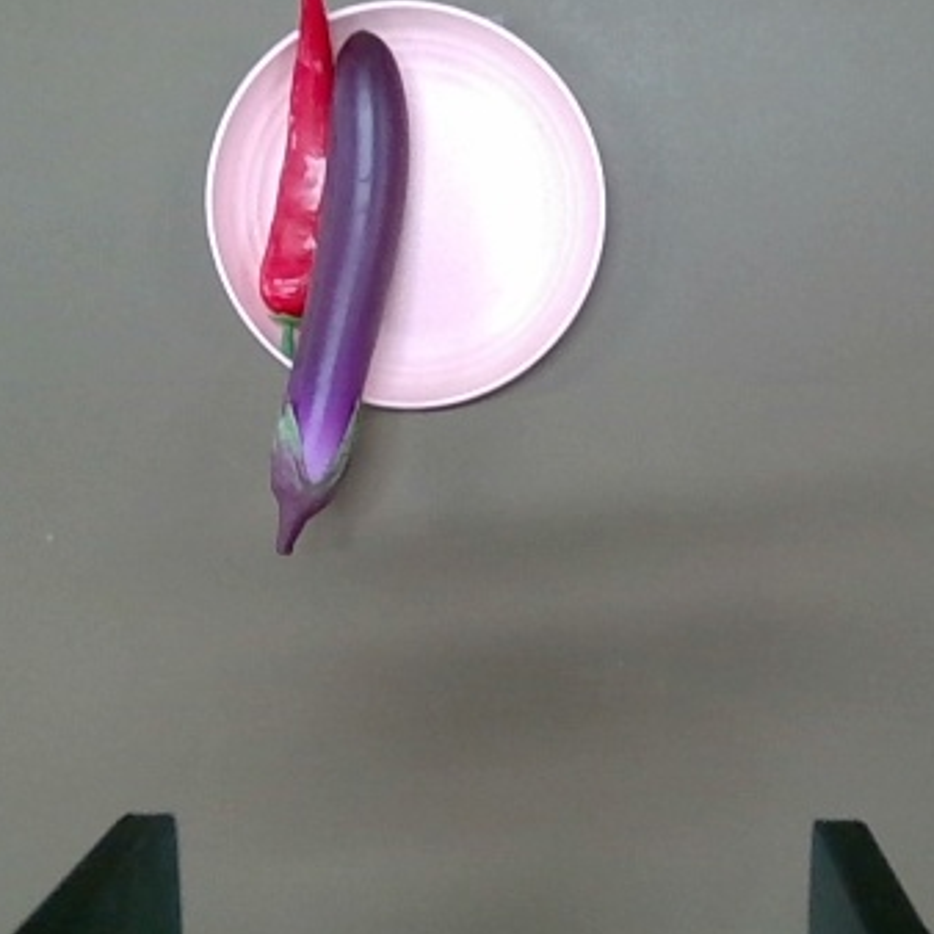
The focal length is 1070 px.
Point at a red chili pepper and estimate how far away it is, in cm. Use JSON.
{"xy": [286, 274], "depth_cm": 52.6}
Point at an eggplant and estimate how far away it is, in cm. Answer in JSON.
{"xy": [371, 122], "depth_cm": 50.0}
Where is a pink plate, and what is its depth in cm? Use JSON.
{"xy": [507, 205], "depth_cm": 54.2}
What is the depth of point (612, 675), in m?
0.585
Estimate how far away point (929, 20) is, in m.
0.532
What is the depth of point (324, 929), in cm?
61.0
